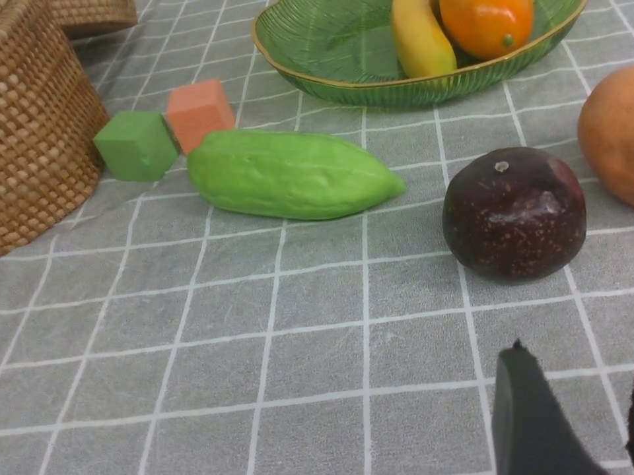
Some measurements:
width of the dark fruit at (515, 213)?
2.5 inches.
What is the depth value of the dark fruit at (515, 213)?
10.0 inches.
